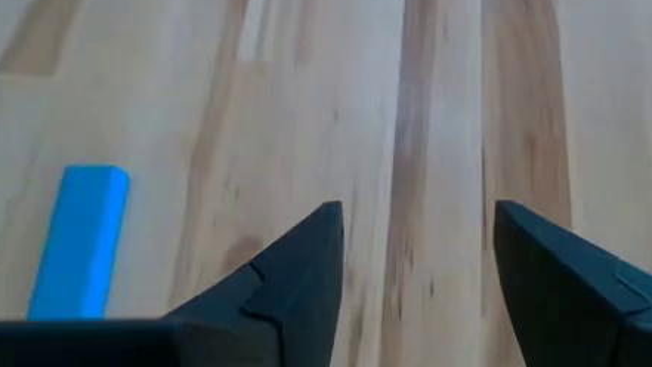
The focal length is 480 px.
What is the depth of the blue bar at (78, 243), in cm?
19.5
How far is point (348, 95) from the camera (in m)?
0.251
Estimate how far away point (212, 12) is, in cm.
26.7
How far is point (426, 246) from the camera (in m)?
0.224
